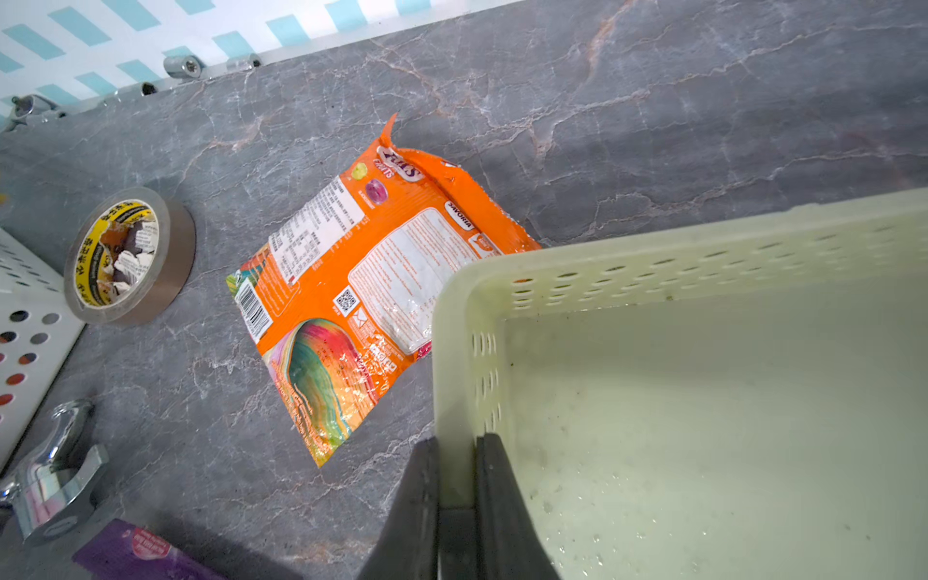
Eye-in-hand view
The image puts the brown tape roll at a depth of 25.4 cm.
